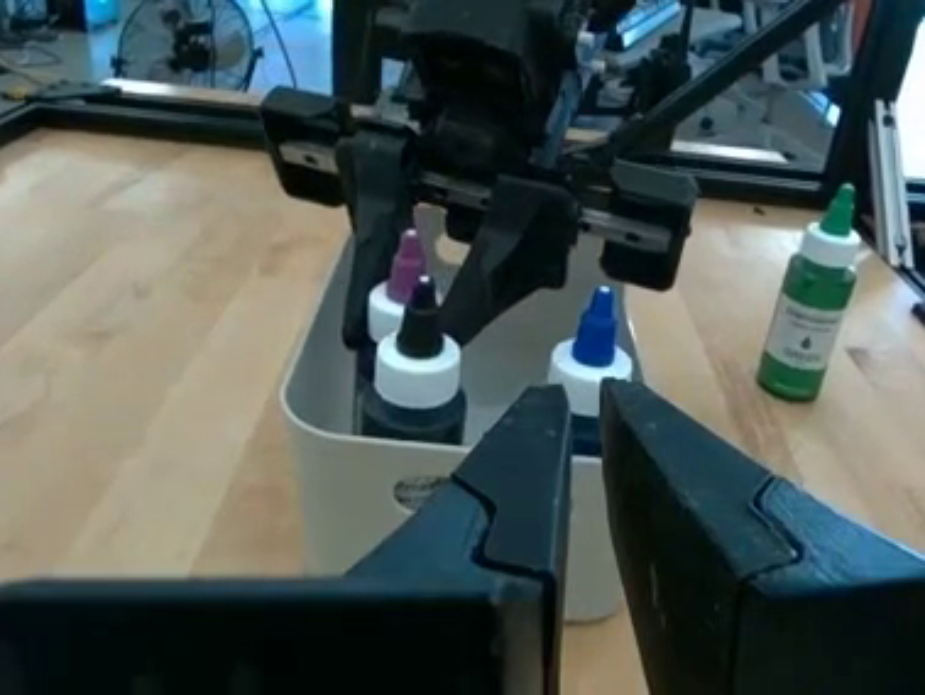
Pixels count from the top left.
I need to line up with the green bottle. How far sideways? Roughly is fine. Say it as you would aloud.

right six inches

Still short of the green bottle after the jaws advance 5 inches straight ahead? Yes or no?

yes

